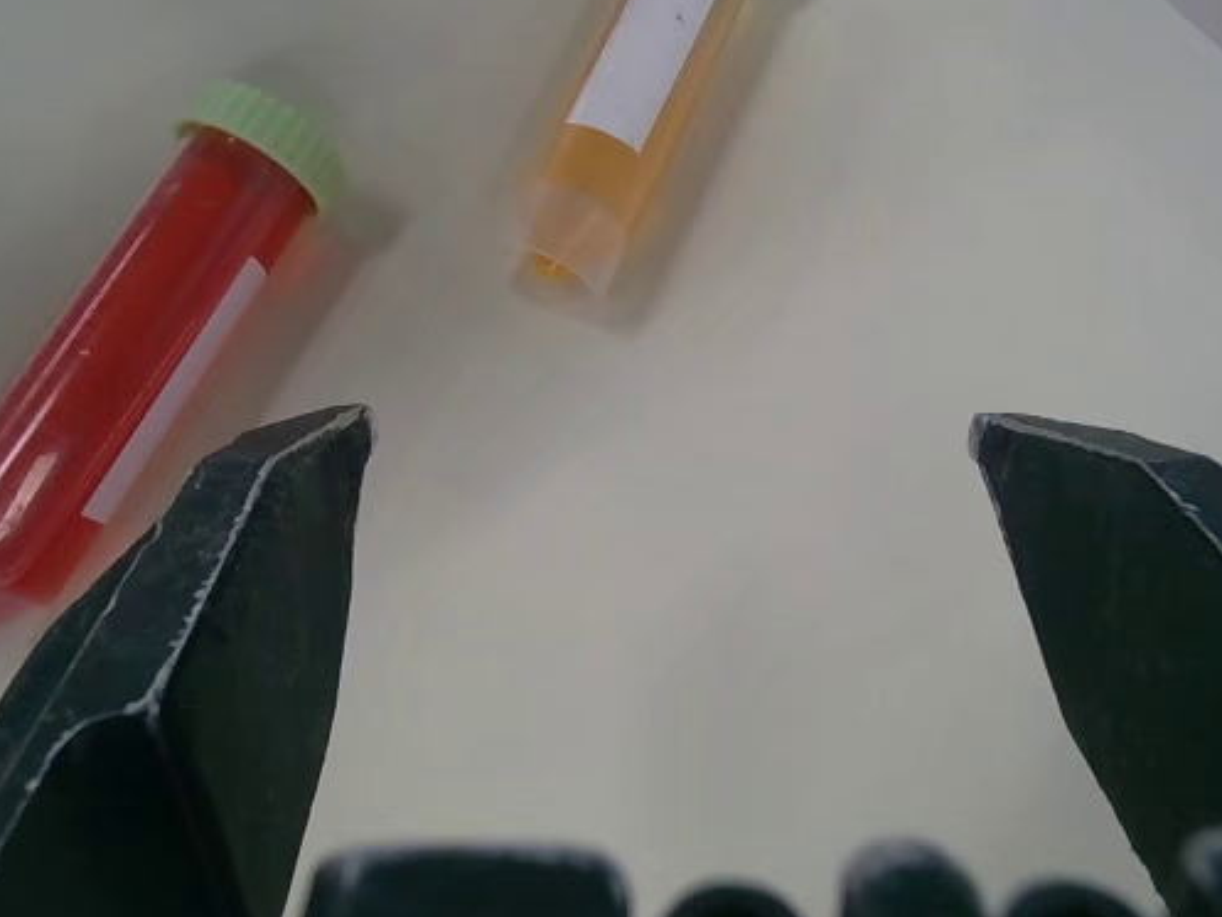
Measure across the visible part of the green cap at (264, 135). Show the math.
Physical span ≈ 3.4 cm
Edges: (198, 98), (344, 180)
Span in the image = √((344 − 198)² + (180 − 98)²) = 167 px
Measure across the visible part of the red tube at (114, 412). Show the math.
Physical span ≈ 2.8 cm
Edges: (34, 355), (158, 444)
Span in the image = √((158 − 34)² + (444 − 355)²) = 153 px
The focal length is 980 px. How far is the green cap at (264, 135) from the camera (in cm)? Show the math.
Distance = focal length × physical span / span in the image = 980 × 3.4 / 167 = 20.0 cm
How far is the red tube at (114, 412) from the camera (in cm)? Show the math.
Distance = focal length × physical span / span in the image = 980 × 2.8 / 153 = 17.9 cm
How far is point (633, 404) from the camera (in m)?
0.224
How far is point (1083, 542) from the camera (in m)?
0.082
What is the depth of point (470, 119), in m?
0.241
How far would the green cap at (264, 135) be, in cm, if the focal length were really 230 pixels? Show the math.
Distance = focal length × physical span / span in the image = 230 × 3.4 / 167 = 4.7 cm
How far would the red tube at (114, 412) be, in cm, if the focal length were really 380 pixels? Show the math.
Distance = focal length × physical span / span in the image = 380 × 2.8 / 153 = 7.0 cm
